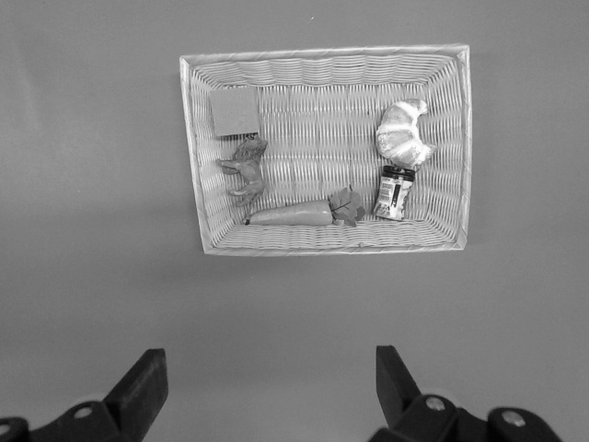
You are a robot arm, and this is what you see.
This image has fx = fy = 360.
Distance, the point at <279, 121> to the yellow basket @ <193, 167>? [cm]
14.9 cm

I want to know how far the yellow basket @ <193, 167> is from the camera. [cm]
50.3 cm

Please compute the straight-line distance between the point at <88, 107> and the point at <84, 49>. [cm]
8.6 cm

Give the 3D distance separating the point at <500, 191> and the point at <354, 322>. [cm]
32.0 cm

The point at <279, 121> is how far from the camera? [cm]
54.9 cm

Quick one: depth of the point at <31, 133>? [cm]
57.1 cm

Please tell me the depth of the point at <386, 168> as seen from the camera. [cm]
53.7 cm

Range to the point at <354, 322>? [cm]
61.4 cm

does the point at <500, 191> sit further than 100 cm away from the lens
no

